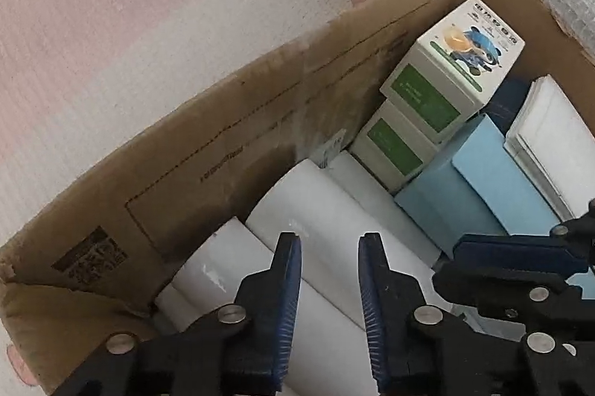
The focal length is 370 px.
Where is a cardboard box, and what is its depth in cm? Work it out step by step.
Location: (457, 62)
Opposite edges: (421, 34), (488, 101)
Size in the image = sqrt((488 - 421)^2 + (101 - 34)^2) = 95 px
True size ≈ 4.6 cm
Depth = focal length * true size / size in the image = 370 * 4.6 / 95 = 17.9 cm
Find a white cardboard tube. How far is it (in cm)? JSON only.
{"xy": [330, 370], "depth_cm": 13.4}
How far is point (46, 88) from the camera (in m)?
0.25
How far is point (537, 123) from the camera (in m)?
0.19
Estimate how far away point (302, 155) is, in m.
0.18
